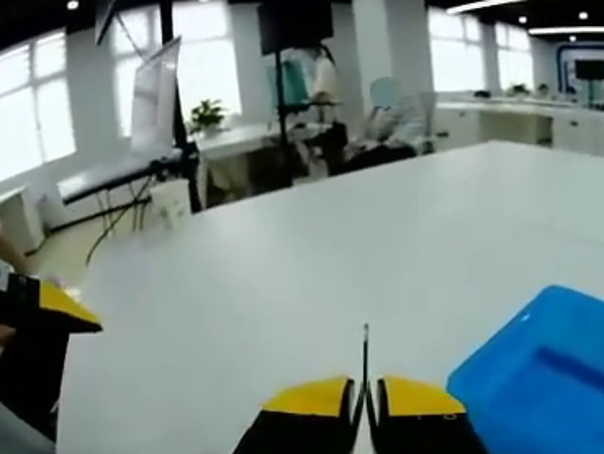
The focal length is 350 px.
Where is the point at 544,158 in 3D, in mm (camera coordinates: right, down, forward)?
(600, -171, 700)

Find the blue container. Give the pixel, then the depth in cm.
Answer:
[601, 407], 12.9 cm

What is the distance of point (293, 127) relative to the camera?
2.241 meters

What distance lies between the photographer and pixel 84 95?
349.0 cm

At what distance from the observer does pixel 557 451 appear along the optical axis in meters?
0.119

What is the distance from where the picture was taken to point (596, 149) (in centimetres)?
174.1

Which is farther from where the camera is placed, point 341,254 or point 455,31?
point 455,31

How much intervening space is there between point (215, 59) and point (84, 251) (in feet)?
9.274

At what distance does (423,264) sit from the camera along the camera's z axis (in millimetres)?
350

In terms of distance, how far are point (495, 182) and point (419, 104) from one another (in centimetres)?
190.1

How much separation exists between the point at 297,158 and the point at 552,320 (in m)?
2.249

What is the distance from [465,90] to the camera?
4996mm

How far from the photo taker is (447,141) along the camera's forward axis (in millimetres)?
3196

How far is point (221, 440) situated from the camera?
185mm

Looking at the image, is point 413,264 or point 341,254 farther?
point 341,254

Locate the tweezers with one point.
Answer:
(364,367)

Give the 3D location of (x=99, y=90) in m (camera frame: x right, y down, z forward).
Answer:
(-2.610, -1.617, 3.556)

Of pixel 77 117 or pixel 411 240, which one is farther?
pixel 77 117

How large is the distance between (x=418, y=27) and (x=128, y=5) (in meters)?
3.807
